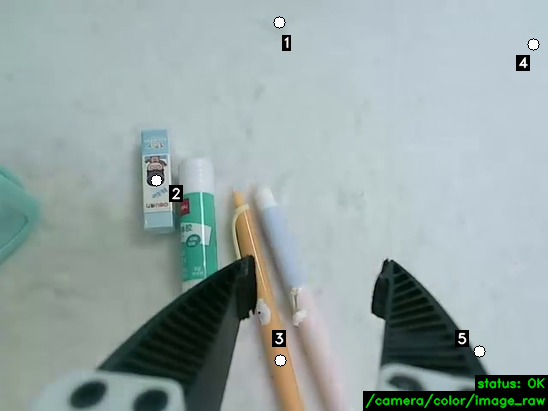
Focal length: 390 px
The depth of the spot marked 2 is 23.3 cm.
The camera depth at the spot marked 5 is 23.2 cm.
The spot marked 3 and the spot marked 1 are 23.6 cm apart.
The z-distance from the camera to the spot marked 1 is 29.3 cm.
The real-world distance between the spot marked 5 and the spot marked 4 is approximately 24.0 cm.
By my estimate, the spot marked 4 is 30.5 cm from the camera.
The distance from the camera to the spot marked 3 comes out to 21.7 cm.
